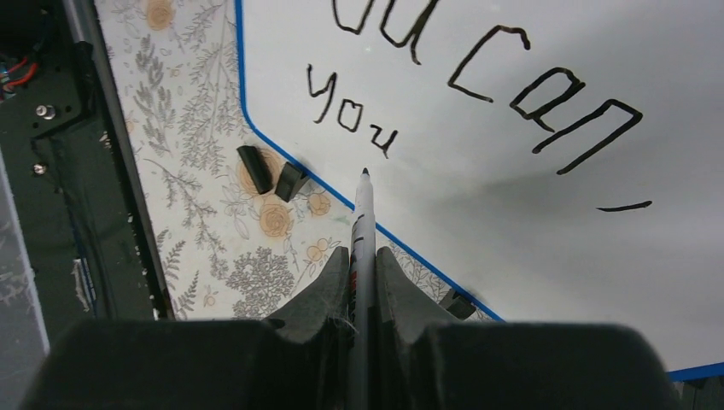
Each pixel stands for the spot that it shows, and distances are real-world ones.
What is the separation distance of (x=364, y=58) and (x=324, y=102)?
0.045m

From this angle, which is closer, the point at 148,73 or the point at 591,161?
the point at 591,161

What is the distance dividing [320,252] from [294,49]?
150 millimetres

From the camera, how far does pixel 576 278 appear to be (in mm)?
181

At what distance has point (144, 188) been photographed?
0.328 m

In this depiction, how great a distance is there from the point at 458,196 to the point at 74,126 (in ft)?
1.194

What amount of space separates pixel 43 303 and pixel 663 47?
0.480 metres

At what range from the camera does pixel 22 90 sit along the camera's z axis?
351 mm

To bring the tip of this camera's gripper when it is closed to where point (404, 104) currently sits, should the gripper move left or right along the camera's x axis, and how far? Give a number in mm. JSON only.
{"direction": "right", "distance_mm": 20}

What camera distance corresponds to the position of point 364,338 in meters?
0.098

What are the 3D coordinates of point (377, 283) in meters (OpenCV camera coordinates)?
(0.004, 0.023, 0.114)

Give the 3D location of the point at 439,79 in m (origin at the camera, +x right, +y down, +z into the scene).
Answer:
(0.032, -0.057, 0.160)

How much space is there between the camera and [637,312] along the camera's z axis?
17.2 centimetres

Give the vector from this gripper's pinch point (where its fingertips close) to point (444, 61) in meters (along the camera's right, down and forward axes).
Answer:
(0.034, -0.080, 0.005)

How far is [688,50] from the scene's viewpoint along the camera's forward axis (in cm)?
10.7

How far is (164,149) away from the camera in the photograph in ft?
1.062

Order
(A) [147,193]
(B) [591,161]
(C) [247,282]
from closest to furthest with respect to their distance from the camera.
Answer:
(B) [591,161]
(C) [247,282]
(A) [147,193]

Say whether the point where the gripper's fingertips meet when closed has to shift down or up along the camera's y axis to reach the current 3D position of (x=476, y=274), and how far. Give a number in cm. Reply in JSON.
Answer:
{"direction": "down", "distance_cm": 2.1}

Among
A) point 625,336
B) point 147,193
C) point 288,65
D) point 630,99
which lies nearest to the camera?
point 625,336

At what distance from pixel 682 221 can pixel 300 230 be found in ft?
0.761

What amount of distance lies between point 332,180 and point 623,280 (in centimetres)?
17.5

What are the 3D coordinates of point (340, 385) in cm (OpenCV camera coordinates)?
(-0.6, 4.1, 8.5)

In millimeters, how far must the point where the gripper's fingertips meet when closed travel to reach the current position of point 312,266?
151

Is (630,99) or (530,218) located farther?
(530,218)

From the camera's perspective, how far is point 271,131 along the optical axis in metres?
0.264

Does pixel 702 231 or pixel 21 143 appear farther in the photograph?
pixel 21 143

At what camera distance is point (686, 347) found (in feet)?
0.548
